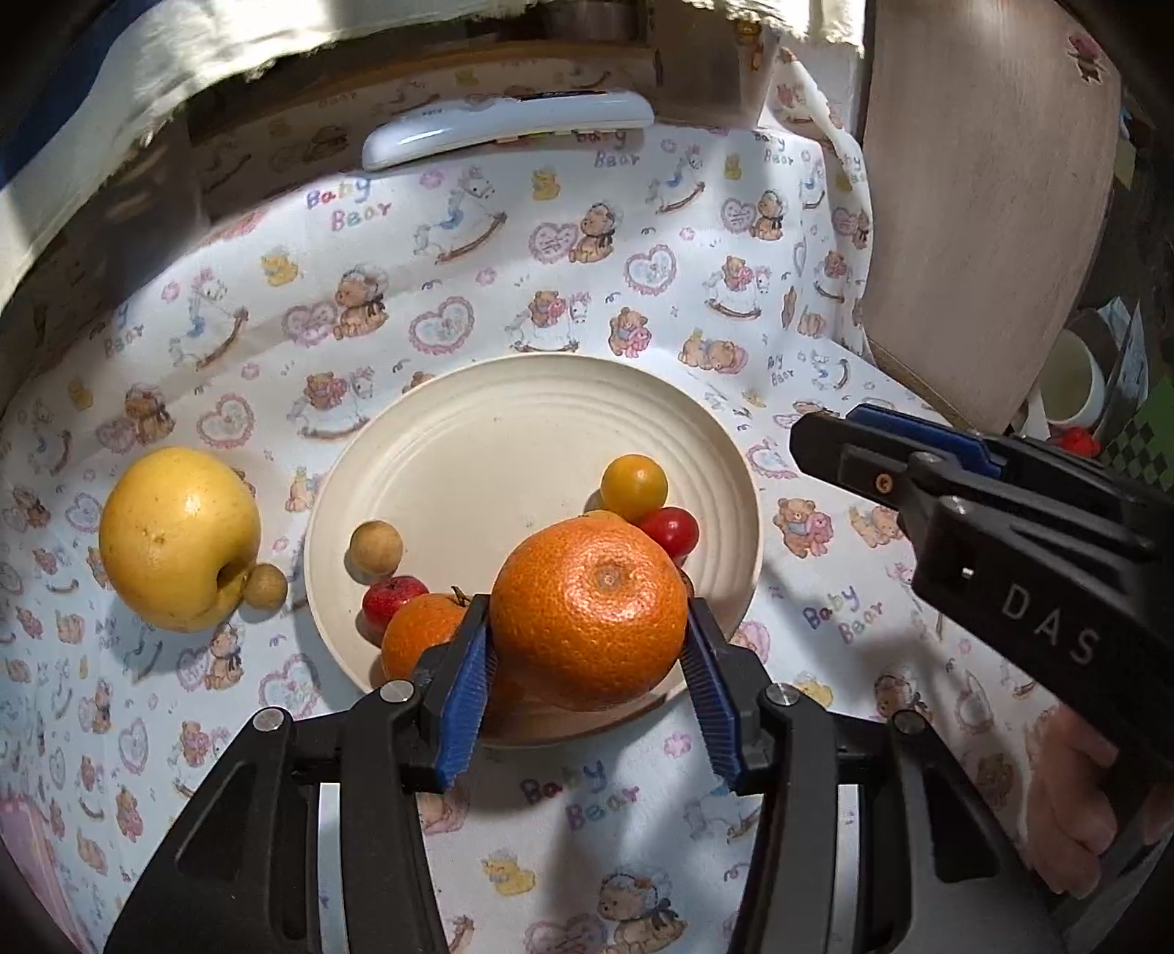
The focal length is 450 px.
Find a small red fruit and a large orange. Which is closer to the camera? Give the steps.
Small red fruit: pixel (674, 528), depth ≈ 17.2 cm
Large orange: pixel (588, 604), depth ≈ 9.4 cm
Compare the depths: 9.4 < 17.2
Answer: large orange
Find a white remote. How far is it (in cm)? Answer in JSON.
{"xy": [454, 124], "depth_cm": 14.2}
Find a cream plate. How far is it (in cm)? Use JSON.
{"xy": [491, 452], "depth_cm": 22.3}
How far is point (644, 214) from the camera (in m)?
0.226
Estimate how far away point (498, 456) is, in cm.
22.1
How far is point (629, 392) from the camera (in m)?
0.233
